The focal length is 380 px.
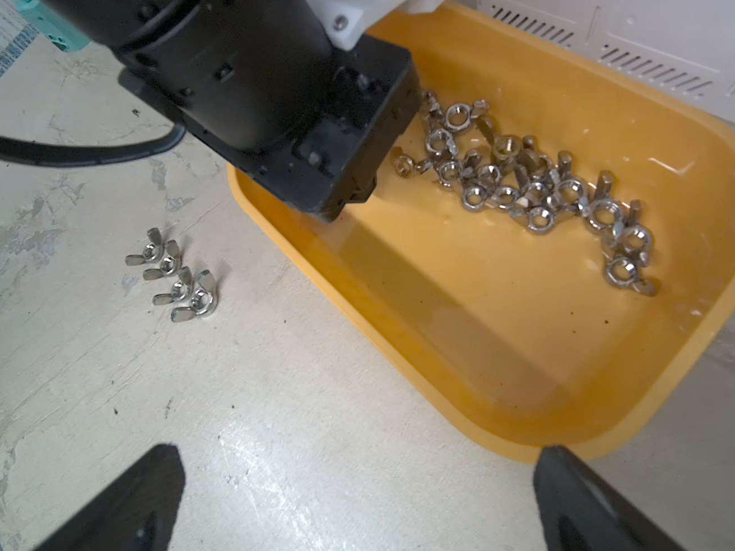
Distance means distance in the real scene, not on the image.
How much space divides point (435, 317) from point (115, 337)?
24.6cm

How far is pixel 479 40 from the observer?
0.702 ft

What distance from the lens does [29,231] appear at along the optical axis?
0.353m

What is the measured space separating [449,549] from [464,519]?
0.015 metres

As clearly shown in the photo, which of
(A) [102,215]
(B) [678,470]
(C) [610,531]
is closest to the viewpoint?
(C) [610,531]

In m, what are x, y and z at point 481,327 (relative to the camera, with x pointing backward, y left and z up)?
(-0.227, -0.067, -0.028)

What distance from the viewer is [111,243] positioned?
32.2cm

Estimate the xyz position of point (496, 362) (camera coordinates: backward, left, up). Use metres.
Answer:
(-0.220, -0.073, -0.045)

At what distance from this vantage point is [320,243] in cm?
26.5

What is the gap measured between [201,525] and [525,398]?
20.6cm

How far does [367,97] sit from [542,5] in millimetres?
175

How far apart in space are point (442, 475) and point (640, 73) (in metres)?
0.255

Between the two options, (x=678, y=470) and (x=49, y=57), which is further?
(x=49, y=57)

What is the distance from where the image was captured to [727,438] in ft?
0.614

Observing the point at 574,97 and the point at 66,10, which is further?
the point at 574,97

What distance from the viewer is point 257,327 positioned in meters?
0.265

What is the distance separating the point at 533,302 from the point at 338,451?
14.0cm

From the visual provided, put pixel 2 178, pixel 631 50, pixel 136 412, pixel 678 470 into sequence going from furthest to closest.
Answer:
pixel 2 178
pixel 136 412
pixel 631 50
pixel 678 470

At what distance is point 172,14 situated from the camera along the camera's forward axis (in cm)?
10.1

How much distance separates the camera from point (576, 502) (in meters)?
0.083

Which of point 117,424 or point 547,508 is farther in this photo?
point 117,424

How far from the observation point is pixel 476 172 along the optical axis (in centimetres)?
24.6

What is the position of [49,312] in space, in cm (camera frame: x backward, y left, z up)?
(-31.7, 27.2, -2.9)
